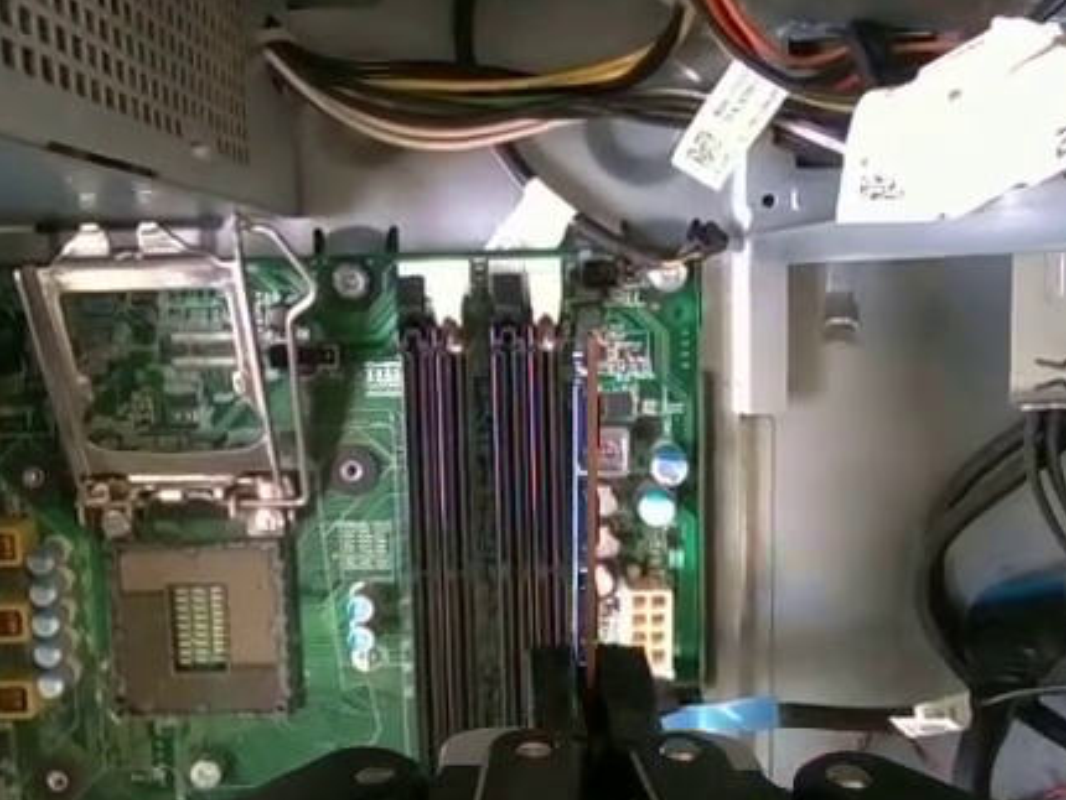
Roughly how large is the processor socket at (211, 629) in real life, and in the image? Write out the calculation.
Actual span ≈ 4.0 cm
Edge pixels: (117, 629), (286, 629)
Span in the image = 286 - 117 = 169 px
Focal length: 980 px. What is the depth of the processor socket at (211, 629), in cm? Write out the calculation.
Distance from the camera = focal length × actual span / span in the image = 980 × 4.0 / 169 = 23.2 cm
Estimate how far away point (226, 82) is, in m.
0.18
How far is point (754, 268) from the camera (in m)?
0.23
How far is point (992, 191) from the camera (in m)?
0.11
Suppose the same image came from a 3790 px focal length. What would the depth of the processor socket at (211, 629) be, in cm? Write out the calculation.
Distance from the camera = focal length × actual span / span in the image = 3790 × 4.0 / 169 = 89.7 cm
